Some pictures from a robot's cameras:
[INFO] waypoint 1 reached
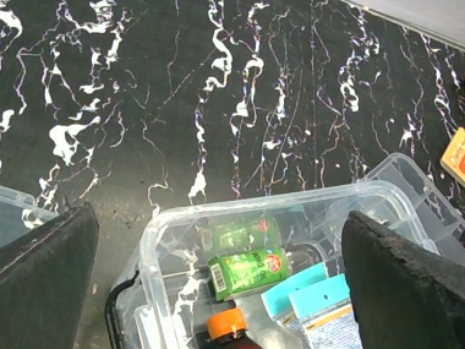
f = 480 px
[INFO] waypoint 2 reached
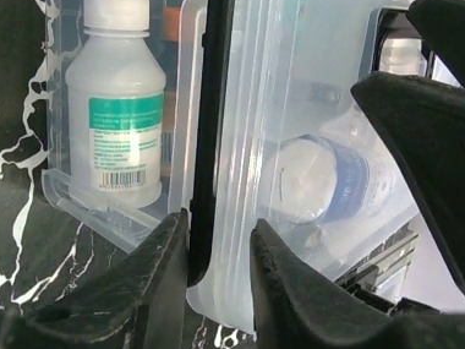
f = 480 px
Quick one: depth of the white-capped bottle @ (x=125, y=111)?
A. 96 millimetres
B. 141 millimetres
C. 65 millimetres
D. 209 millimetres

D

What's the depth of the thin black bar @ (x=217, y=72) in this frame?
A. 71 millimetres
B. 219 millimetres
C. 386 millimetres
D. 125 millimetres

D

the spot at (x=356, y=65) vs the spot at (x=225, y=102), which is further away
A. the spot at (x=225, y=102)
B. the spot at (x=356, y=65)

B

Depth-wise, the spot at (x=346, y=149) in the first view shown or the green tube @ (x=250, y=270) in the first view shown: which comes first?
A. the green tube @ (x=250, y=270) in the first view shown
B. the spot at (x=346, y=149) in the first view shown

A

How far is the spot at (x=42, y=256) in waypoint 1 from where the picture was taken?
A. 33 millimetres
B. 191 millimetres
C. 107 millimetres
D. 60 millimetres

C

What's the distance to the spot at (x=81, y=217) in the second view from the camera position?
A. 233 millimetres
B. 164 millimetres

A

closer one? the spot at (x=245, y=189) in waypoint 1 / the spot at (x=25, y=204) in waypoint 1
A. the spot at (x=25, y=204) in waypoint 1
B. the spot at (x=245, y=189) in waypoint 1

A

